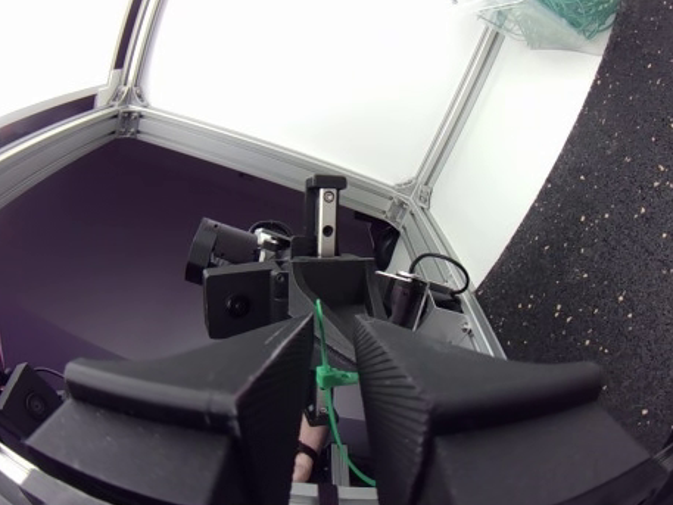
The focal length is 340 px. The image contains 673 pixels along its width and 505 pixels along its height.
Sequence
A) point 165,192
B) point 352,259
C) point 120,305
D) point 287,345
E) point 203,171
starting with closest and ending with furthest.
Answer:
point 287,345 → point 352,259 → point 120,305 → point 165,192 → point 203,171

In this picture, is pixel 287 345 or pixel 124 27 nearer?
pixel 287 345

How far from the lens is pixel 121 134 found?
632 millimetres

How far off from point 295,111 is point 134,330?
1281 mm

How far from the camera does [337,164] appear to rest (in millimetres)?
772

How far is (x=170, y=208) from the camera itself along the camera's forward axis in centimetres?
218.2

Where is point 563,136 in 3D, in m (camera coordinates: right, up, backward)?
(0.320, 0.159, -0.372)

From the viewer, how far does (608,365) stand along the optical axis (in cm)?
22.7

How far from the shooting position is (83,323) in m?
1.190

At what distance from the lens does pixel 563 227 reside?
33.8 cm

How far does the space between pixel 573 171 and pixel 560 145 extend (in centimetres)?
6.7

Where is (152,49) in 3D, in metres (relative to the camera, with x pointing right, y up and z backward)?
(-0.436, 0.470, -0.591)

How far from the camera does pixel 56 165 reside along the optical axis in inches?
17.77

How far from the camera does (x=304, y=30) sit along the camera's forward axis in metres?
0.605

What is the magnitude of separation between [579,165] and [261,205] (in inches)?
108.91

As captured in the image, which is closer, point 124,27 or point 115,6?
point 115,6

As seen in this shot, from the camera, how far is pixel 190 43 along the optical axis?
59.8 cm

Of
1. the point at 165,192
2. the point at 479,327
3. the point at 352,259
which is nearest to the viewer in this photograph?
the point at 352,259

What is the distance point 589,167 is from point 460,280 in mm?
269

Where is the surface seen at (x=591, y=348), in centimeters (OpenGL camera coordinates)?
(25.5, -10.1, -25.6)

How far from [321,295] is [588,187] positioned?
343 millimetres

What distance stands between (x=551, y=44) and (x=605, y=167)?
10.41 inches

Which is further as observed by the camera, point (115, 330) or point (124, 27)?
point (115, 330)
